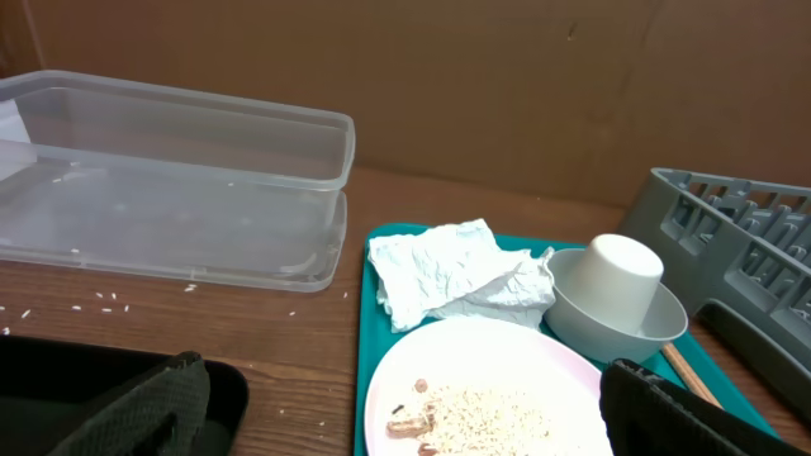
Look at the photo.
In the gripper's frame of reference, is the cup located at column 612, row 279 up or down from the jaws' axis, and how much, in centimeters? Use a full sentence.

The TCP, moving up or down in the gripper frame to center on the cup located at column 612, row 279, needs to go 10.5 cm down.

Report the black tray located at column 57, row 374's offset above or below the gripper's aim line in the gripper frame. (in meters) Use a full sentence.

The TCP, moving up or down in the gripper's frame to center on the black tray located at column 57, row 374, needs to go 0.099 m down.

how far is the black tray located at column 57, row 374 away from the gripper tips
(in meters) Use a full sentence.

Measured from the fingertips, the black tray located at column 57, row 374 is 0.238 m away.

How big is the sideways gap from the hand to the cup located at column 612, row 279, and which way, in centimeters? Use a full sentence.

Measured left/right from the fingertips, the cup located at column 612, row 279 sits 16.1 cm right.

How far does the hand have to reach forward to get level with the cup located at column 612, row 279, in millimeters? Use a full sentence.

The forward distance from the fingertips along the tool axis to the cup located at column 612, row 279 is 202 mm.

